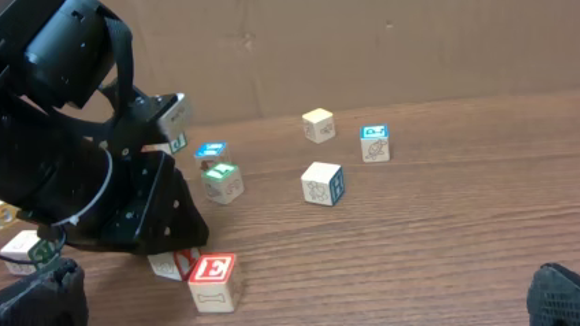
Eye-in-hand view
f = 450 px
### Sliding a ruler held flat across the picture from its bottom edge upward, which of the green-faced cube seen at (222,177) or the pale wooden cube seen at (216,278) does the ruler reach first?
The pale wooden cube.

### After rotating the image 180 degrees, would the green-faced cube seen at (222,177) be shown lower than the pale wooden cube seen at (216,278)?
Yes.

